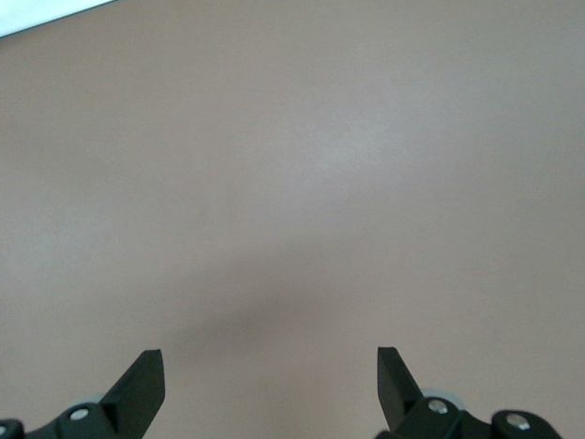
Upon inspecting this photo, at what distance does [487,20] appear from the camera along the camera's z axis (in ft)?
1.785

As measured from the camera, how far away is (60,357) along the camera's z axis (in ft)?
2.022

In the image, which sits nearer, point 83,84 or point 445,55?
point 445,55

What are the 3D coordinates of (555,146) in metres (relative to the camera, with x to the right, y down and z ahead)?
(0.404, -0.112, 0.550)

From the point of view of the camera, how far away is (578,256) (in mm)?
558

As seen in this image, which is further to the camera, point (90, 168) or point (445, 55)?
point (90, 168)

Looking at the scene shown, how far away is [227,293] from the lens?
0.594 metres

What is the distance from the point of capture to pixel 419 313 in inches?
22.75

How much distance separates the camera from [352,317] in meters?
0.585

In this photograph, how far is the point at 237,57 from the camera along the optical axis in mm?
570

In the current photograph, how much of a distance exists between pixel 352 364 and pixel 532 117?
479 mm

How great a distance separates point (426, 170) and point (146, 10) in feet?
1.663

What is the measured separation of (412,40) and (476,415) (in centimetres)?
60.6

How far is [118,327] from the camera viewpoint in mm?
607

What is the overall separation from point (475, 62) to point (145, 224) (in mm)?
579

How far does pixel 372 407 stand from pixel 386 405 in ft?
1.731

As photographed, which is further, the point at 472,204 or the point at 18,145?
the point at 18,145

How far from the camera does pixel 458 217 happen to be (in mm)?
565

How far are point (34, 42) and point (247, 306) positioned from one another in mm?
549

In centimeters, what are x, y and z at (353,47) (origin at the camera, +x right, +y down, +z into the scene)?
(9.5, -26.5, 55.8)

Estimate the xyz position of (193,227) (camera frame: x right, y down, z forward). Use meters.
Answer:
(-0.161, 0.013, 0.591)
